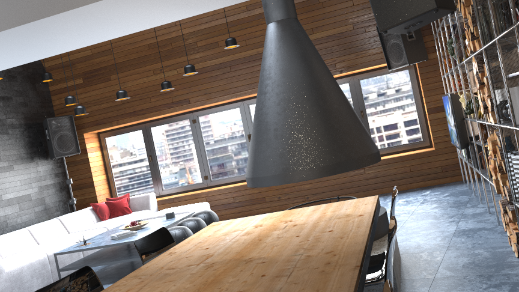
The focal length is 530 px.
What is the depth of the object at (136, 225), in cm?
676.1
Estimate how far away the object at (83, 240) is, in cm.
627.9
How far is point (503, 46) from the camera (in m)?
4.02
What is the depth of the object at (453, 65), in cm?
720.6
